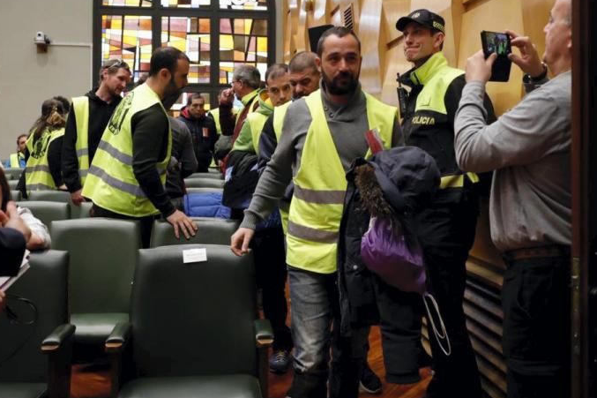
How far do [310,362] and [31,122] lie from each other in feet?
23.8

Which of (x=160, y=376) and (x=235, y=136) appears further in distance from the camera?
(x=235, y=136)

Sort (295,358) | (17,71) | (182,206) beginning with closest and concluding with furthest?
(295,358)
(182,206)
(17,71)

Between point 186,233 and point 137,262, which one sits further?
point 186,233

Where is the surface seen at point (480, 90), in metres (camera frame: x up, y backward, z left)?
(0.28, -1.72, -0.47)

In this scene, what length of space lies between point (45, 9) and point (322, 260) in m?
7.45

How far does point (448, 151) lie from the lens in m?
2.18

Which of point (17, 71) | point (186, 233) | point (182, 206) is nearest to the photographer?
point (186, 233)

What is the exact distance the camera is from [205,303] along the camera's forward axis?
239cm

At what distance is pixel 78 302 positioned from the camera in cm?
295

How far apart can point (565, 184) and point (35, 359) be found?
176 cm

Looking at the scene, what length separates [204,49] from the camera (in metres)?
8.79

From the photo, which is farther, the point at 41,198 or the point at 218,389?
the point at 41,198

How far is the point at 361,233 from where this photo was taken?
193cm

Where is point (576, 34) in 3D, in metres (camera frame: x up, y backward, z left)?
(0.32, -1.31, -0.55)

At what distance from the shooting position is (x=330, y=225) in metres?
2.08

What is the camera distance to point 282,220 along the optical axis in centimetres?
274

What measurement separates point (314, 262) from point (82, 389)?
1396mm

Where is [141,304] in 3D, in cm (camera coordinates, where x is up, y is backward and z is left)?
(-36, -236, 54)

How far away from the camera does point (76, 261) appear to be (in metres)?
2.95

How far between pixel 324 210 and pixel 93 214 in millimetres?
1644

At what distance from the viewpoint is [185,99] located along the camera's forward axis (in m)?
8.71

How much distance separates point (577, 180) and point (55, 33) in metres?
8.12
